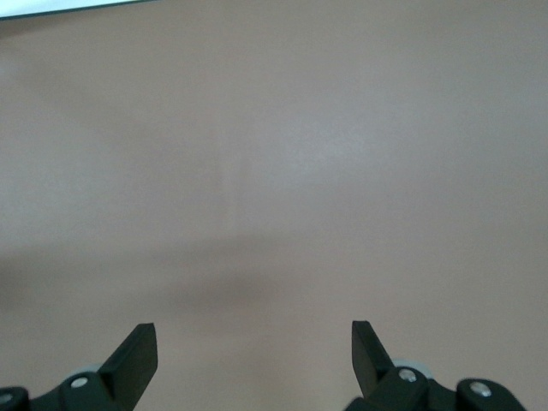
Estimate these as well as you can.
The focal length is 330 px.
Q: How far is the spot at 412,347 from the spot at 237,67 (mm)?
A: ~668 millimeters
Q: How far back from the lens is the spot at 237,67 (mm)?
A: ~648 millimeters
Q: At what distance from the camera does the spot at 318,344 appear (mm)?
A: ~681 millimeters
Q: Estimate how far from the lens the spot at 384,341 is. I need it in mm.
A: ~679 millimeters
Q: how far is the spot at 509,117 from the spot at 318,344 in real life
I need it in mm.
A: ~592 millimeters
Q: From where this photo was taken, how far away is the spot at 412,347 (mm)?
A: ~679 millimeters
